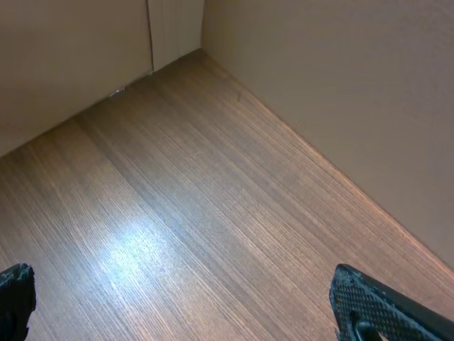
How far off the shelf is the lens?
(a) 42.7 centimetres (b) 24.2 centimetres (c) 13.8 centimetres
a

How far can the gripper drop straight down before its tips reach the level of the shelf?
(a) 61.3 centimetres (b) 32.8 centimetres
b

